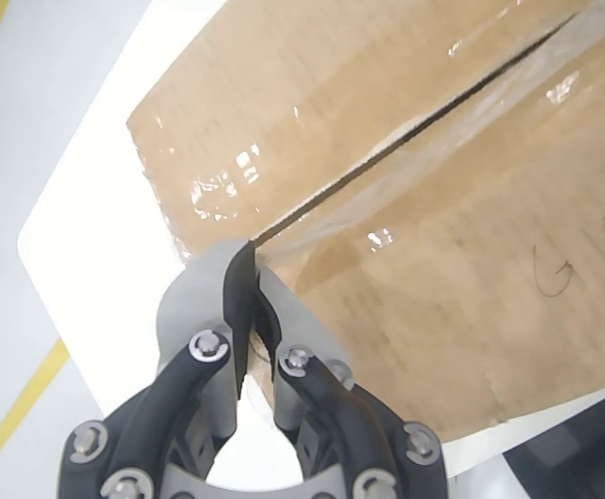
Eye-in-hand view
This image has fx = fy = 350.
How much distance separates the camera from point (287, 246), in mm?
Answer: 146
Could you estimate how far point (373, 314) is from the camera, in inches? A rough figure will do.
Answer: 5
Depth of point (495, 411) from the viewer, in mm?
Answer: 127
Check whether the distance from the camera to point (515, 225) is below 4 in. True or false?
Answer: false
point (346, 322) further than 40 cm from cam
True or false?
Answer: false
